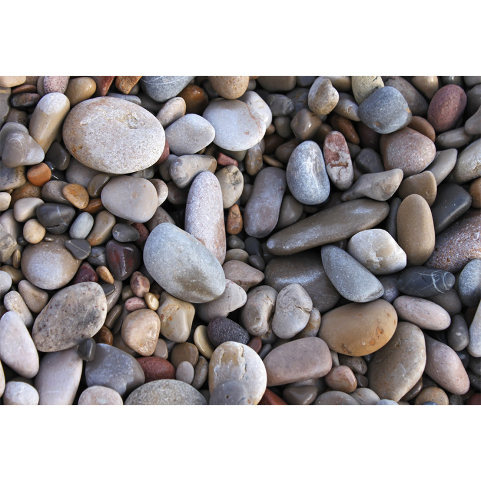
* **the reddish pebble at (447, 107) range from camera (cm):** 46.2
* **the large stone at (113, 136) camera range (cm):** 41.5
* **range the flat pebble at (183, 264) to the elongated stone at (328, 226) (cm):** 11.8
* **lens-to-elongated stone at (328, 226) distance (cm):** 44.7
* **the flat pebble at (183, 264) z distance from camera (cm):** 41.0
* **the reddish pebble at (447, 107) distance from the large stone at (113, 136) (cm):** 26.1
